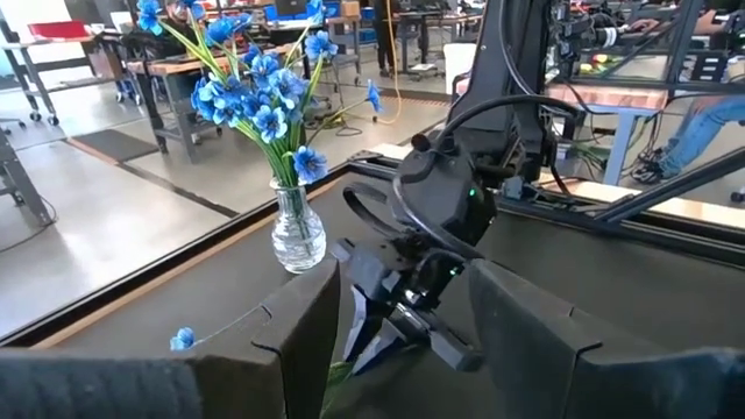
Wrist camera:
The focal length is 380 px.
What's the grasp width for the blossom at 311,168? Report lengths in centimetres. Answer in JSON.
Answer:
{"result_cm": 2.9}
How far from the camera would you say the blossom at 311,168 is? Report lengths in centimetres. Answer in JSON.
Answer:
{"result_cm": 35.9}
